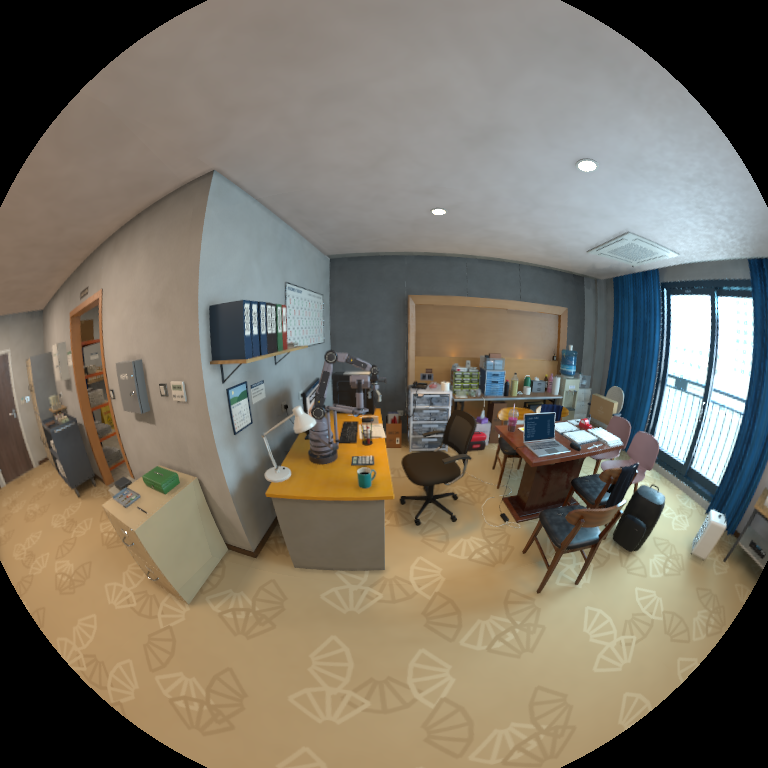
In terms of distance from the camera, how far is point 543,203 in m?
1.31

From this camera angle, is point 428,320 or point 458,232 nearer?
point 458,232

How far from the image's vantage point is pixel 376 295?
341.6 centimetres

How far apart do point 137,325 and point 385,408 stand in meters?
3.24

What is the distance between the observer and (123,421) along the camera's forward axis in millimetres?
1308

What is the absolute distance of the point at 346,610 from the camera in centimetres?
110.9

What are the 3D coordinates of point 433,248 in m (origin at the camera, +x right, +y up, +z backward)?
(0.624, 1.707, -2.858)

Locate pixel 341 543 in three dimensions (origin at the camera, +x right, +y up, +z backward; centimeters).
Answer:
(-26.7, -100.1, -136.8)

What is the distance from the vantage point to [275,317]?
1.48 meters

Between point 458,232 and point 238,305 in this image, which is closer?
point 238,305

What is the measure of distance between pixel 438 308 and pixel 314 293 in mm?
1681

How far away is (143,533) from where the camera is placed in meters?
0.74

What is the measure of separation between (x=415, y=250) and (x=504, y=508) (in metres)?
3.15

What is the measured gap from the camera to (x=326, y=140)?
853 millimetres

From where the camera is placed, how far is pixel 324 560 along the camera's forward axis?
4.602 feet

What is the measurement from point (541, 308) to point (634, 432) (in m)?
2.35

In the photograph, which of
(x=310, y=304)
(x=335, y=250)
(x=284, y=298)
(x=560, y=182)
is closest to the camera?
(x=560, y=182)

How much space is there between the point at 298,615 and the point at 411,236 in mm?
3438

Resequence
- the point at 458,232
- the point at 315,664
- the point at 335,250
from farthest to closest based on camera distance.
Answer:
the point at 335,250, the point at 458,232, the point at 315,664

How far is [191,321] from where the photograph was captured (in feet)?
3.51

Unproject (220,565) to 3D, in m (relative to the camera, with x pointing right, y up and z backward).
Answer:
(-1.217, -1.351, -1.275)

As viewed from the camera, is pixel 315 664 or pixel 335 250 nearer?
pixel 315 664

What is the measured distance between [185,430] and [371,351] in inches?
106.33
